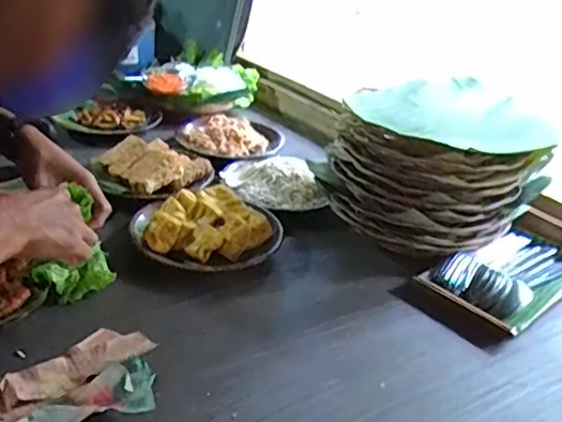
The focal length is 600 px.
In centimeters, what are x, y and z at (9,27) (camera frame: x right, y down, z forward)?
(-25.0, -16.9, 54.3)

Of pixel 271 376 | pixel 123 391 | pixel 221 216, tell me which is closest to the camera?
pixel 123 391

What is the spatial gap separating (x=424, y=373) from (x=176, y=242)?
1.036 feet

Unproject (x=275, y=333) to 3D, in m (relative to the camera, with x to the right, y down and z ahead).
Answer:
(-0.006, 0.126, 0.618)

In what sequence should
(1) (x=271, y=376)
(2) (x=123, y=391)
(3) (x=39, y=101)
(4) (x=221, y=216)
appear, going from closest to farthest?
1. (2) (x=123, y=391)
2. (1) (x=271, y=376)
3. (3) (x=39, y=101)
4. (4) (x=221, y=216)

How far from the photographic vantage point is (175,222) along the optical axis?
71.7 centimetres

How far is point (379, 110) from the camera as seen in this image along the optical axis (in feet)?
2.633

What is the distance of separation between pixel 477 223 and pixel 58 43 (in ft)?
1.735

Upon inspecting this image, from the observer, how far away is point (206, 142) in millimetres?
1006

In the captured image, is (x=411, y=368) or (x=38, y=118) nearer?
(x=411, y=368)

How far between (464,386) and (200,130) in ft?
2.078

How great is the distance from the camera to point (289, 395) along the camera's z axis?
1.797 ft

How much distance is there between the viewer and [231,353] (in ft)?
1.895

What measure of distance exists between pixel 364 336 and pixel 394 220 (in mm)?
151

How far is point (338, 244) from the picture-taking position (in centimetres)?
79.8

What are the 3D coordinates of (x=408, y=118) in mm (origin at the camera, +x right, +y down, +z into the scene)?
(168, -123, 804)

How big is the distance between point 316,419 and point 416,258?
0.321 m

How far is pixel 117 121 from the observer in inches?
42.41

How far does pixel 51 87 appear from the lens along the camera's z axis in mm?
662

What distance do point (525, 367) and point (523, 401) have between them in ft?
0.163

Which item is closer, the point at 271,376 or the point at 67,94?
the point at 271,376

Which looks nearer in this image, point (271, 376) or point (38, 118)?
point (271, 376)

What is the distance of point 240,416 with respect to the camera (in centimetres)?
52.3
